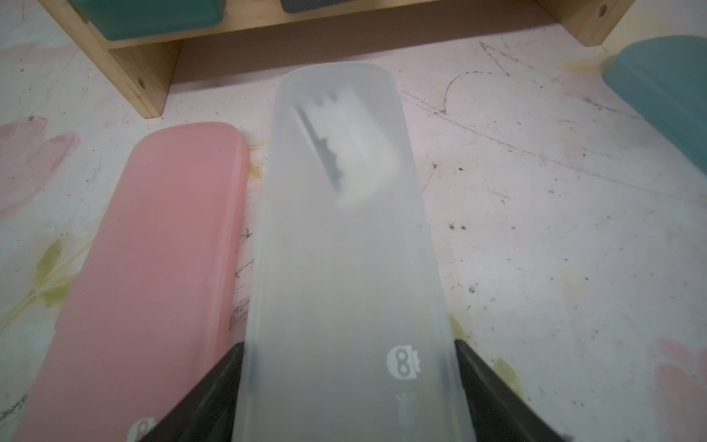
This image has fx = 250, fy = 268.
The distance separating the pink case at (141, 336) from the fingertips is 3.9 inches.
